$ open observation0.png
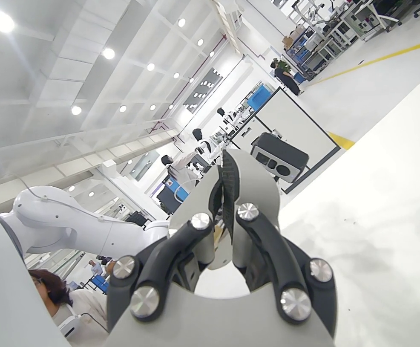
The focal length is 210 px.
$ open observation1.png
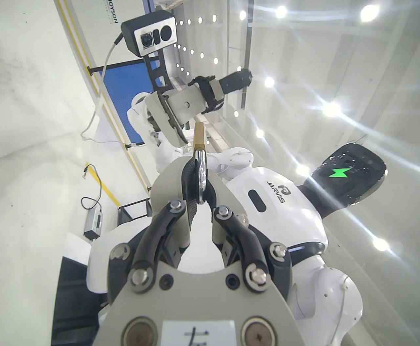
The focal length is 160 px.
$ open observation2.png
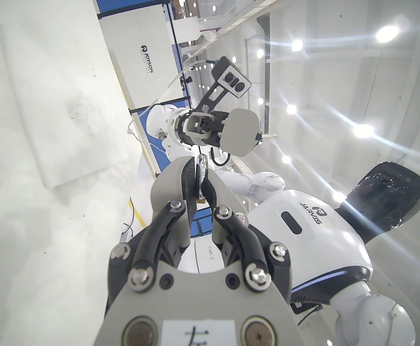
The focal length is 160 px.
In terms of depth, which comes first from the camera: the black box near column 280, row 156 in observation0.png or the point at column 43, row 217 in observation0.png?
the black box near column 280, row 156 in observation0.png
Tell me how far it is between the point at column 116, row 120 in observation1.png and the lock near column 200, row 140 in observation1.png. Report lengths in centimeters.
roughly 343.2 centimetres
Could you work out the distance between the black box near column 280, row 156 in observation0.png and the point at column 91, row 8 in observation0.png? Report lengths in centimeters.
roughly 371.4 centimetres
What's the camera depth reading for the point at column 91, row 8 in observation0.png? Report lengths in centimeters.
roughly 261.1 centimetres
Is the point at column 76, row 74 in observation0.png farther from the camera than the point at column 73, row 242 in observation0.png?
yes
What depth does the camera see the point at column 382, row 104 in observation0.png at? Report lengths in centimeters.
roughly 188.0 centimetres
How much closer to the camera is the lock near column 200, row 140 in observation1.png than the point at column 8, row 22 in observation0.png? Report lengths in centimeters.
192.0 centimetres
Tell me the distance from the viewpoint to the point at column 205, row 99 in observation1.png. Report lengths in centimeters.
roughly 22.6 centimetres
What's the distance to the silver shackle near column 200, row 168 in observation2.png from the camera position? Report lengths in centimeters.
roughly 11.7 centimetres
